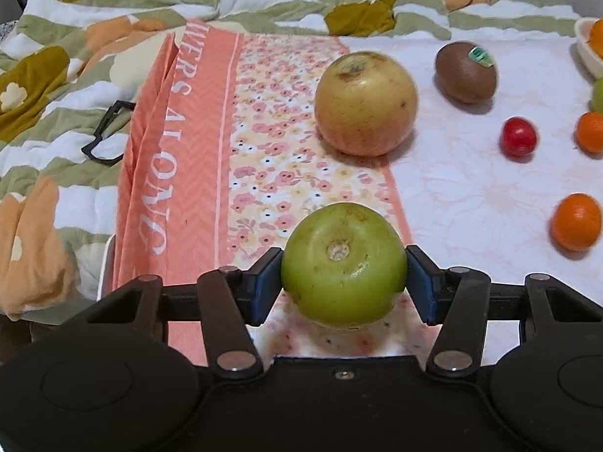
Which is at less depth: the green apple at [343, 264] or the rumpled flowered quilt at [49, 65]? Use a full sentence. Measured from the camera, the closer of the green apple at [343, 264] and the rumpled flowered quilt at [49, 65] is the green apple.
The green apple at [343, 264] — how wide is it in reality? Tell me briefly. The green apple at [343, 264] is roughly 0.046 m across.
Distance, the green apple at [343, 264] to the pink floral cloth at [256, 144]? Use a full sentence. Going straight from the green apple at [343, 264] to the pink floral cloth at [256, 144] covers 0.160 m.
